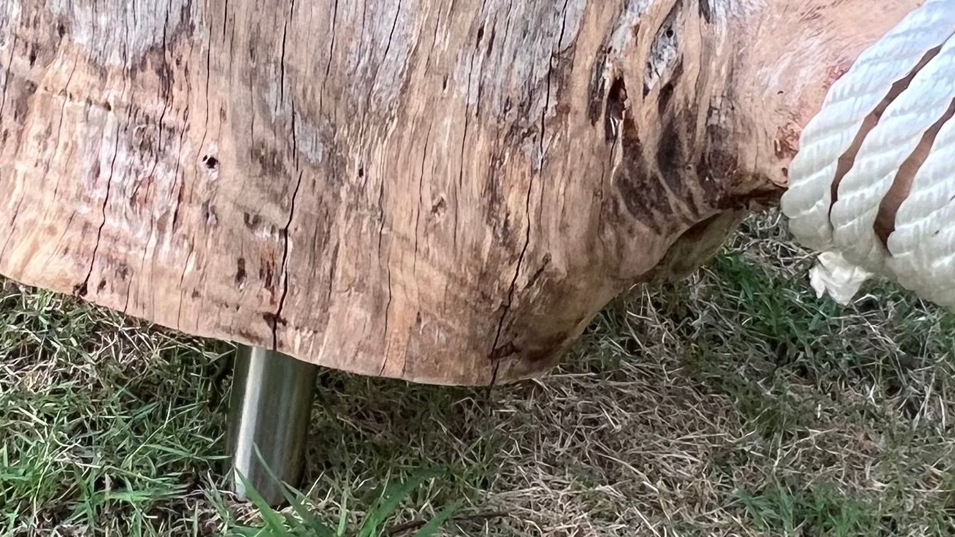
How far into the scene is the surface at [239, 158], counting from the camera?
0.791 meters or so.

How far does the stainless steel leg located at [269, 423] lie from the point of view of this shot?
Looks like 0.846 meters.

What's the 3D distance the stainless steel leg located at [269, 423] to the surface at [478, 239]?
I'd say 0.142 meters.

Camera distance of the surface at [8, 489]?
Estimated at 0.844 meters.

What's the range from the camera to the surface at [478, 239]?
Around 0.778 meters.

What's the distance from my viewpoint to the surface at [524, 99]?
I'd estimate 0.772 meters.

